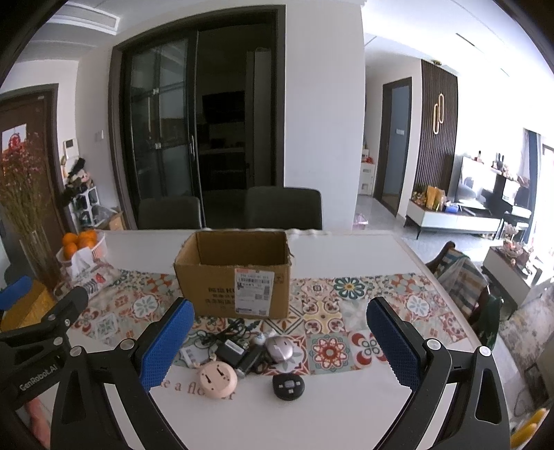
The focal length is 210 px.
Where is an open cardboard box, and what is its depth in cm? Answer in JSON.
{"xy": [235, 275], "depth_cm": 39.1}
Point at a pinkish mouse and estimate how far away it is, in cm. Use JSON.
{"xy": [278, 348], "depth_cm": 36.7}
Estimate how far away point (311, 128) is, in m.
1.40
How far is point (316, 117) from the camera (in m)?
1.36
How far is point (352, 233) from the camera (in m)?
0.84
